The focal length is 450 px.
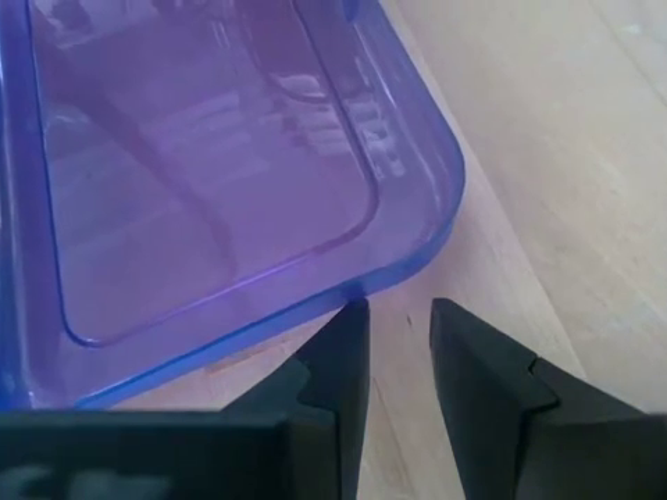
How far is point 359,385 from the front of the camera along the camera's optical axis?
0.081 metres

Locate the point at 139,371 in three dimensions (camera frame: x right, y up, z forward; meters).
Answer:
(-0.054, -0.034, 0.130)

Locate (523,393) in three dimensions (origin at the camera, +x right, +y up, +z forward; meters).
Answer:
(0.027, -0.021, 0.063)

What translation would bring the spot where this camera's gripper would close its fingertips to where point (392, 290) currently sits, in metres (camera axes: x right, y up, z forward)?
(-0.001, 0.008, 0.011)

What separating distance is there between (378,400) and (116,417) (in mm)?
84

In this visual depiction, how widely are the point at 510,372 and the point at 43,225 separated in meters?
0.155

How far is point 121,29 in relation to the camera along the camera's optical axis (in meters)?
0.180

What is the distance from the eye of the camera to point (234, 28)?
6.62 inches

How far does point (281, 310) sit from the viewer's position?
0.123m

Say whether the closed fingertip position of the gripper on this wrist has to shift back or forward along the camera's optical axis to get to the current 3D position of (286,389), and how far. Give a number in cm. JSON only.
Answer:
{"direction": "back", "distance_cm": 4.3}

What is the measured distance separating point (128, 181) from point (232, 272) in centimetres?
5.3

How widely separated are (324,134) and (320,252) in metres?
0.040

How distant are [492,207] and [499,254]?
1.3 cm

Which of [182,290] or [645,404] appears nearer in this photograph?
[645,404]

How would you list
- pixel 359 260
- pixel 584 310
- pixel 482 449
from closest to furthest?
pixel 482 449 → pixel 584 310 → pixel 359 260

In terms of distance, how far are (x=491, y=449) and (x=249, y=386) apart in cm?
7.2

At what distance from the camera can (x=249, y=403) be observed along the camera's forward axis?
0.062 meters

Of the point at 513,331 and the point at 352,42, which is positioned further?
the point at 352,42

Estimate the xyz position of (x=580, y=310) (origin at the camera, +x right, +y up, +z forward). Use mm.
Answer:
(57, -14, 101)

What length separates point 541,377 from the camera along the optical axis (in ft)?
0.220

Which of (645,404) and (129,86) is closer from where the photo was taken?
(645,404)

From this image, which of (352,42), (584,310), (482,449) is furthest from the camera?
(352,42)

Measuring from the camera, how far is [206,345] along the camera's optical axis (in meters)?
0.126

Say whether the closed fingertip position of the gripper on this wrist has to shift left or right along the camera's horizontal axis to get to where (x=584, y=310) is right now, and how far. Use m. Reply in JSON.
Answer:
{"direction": "right", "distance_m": 0.041}

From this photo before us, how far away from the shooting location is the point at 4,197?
0.165 m

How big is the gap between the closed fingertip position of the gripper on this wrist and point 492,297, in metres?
0.023

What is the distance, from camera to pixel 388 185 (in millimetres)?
129
